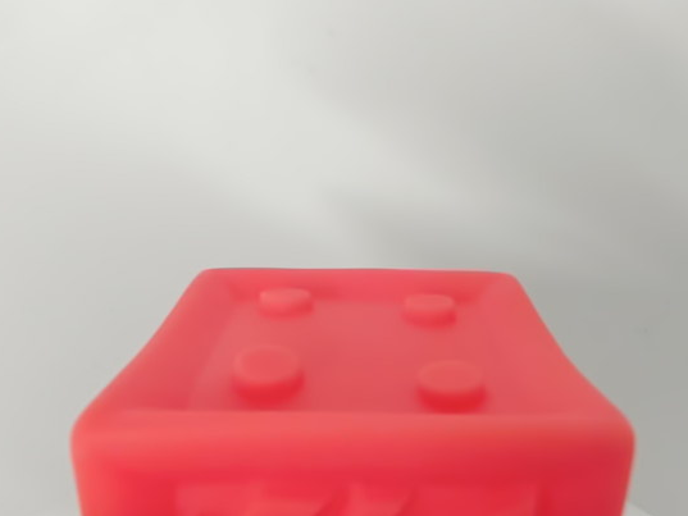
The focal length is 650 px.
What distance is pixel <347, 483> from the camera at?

around 66 mm

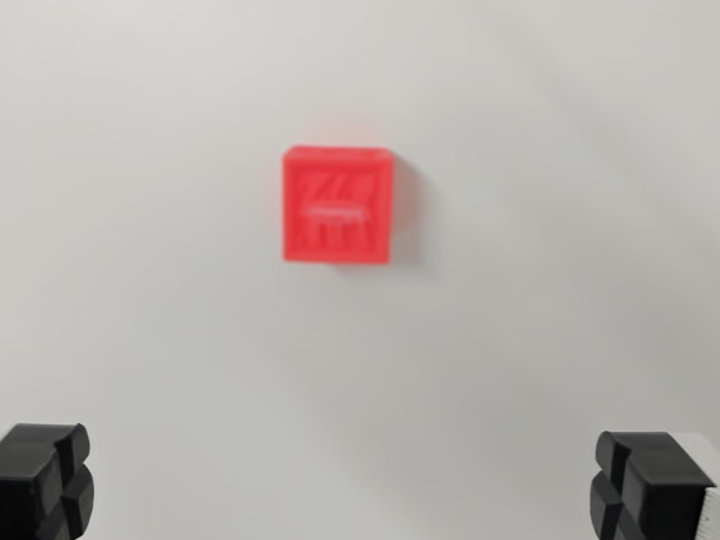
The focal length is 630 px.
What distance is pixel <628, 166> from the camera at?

around 359 mm

